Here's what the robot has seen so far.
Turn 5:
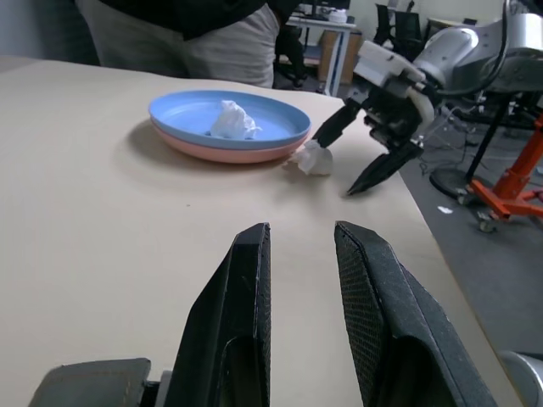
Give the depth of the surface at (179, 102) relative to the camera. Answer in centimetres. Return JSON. {"value_cm": 43.9}
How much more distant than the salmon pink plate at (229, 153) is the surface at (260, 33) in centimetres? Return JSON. {"value_cm": 41.8}
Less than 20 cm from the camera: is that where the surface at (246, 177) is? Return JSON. {"value": false}
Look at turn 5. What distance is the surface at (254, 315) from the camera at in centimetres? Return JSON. {"value_cm": 6.2}
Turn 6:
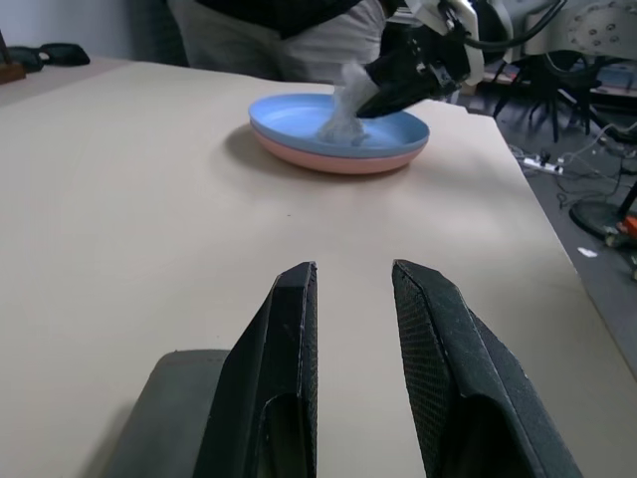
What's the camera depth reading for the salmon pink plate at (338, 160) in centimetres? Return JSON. {"value_cm": 35.0}
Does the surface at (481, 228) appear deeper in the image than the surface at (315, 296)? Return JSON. {"value": true}
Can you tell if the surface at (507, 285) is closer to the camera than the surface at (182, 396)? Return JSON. {"value": false}
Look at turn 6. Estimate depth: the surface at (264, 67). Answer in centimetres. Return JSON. {"value_cm": 83.2}
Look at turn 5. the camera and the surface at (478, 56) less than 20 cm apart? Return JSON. {"value": false}
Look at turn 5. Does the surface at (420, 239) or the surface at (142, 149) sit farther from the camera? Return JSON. {"value": "surface at (142, 149)"}
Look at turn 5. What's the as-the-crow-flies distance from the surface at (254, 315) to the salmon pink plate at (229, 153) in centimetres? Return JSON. {"value_cm": 29.3}
